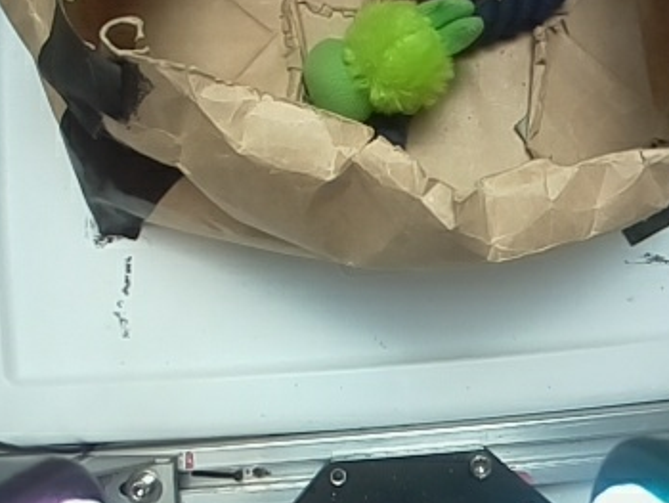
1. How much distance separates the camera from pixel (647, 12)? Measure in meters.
Roughly 0.280m.
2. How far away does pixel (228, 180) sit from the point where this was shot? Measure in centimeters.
Looks like 17.9cm.
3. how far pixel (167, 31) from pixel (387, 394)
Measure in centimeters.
Best guess: 18.9cm.
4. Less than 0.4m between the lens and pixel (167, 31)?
yes
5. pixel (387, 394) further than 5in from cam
yes
